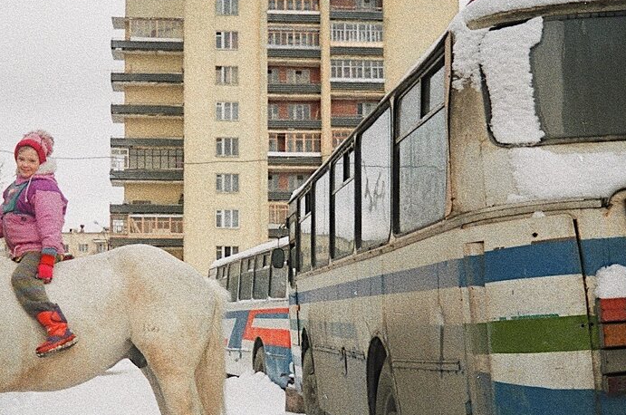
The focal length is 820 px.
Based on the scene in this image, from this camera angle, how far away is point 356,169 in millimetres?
7821

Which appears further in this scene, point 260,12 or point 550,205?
point 260,12

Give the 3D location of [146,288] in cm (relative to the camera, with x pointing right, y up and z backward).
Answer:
(-114, -55, -554)

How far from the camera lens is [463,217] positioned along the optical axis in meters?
4.45

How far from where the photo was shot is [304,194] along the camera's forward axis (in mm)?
11093

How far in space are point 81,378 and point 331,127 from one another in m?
49.5

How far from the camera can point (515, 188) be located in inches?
167

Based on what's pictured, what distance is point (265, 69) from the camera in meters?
53.0

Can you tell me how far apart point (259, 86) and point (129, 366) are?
2972 cm

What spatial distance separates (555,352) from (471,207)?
891mm

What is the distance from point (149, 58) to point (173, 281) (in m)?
52.1

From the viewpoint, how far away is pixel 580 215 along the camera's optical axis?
13.5 feet

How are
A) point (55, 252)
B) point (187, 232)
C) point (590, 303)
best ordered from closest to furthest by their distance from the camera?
point (590, 303), point (55, 252), point (187, 232)

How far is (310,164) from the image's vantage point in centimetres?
5203

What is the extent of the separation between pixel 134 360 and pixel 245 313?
1297cm

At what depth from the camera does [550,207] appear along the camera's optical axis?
412 cm

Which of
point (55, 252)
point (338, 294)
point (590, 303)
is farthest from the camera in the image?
point (338, 294)

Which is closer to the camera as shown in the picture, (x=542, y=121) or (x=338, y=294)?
(x=542, y=121)

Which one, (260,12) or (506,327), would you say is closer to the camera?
(506,327)

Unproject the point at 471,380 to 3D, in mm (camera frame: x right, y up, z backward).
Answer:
(832, -909, -4344)

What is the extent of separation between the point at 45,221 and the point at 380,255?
2.57 m

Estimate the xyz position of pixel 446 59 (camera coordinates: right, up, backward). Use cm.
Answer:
(76, 85, -481)

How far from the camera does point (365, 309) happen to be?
6925mm
